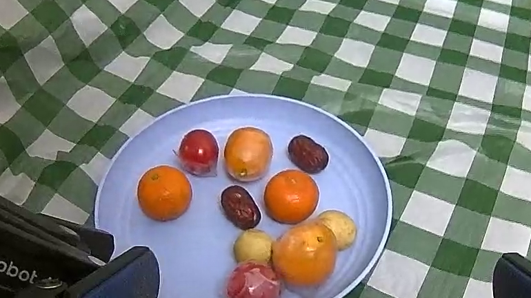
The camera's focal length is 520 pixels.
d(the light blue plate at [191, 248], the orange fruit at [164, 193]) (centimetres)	4
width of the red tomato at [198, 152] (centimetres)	3
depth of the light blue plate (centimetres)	33
